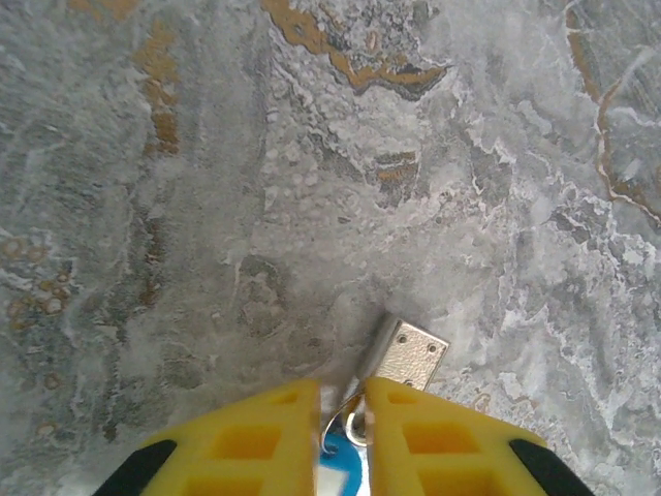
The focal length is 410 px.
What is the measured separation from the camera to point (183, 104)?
75mm

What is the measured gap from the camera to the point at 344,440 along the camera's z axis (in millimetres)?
100

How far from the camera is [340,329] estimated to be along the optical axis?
9.5cm

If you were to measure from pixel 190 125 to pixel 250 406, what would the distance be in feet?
0.18

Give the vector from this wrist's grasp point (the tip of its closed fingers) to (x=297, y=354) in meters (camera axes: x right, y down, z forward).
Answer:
(-0.010, -0.011, 0.000)

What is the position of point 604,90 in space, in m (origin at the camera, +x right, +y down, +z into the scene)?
(0.077, -0.045, 0.114)

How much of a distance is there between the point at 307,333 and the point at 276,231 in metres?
0.03

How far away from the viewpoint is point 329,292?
0.305ft

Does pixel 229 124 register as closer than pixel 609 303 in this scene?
Yes

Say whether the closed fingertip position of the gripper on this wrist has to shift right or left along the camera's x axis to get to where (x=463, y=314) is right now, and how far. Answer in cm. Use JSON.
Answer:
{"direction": "right", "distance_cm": 3.3}

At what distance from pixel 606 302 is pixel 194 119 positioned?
134 millimetres

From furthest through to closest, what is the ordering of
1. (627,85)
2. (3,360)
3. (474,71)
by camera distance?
(627,85), (474,71), (3,360)

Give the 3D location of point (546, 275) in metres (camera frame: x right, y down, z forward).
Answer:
(0.062, 0.008, 0.118)

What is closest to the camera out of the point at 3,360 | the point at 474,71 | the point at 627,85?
the point at 3,360

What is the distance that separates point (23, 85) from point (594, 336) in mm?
161

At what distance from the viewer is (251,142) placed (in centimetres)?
8.1

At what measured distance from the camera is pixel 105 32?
68 mm

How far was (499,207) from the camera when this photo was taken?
0.351 feet

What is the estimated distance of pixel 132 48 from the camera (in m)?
0.07

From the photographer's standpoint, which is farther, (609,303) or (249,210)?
(609,303)

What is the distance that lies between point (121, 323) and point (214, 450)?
0.100ft

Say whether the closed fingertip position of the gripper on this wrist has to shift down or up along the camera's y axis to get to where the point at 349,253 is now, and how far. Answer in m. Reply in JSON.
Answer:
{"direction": "up", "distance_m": 0.034}

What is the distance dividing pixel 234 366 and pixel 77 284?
0.113 feet

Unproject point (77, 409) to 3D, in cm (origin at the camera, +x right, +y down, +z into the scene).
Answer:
(-5.0, 3.1, 7.7)

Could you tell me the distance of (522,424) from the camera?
126mm

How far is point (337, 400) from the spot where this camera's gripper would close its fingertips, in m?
0.006

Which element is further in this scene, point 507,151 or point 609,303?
point 609,303
